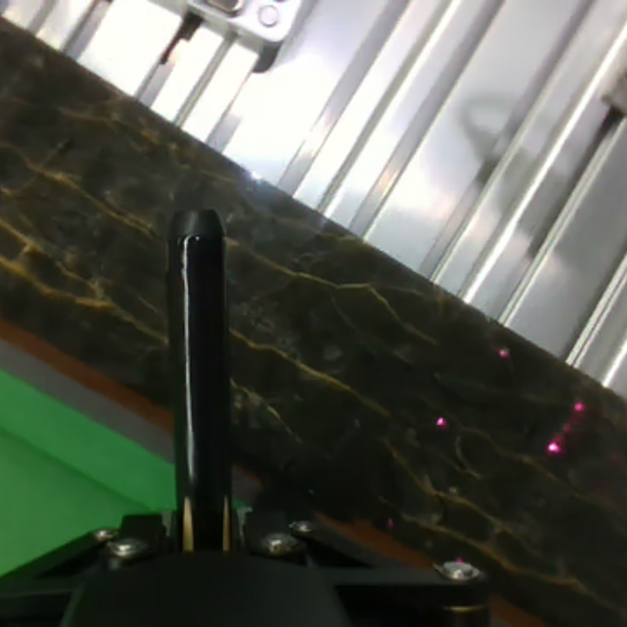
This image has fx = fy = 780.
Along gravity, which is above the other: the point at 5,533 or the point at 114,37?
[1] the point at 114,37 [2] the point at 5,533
2

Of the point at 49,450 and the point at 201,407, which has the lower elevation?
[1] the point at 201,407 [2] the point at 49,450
2

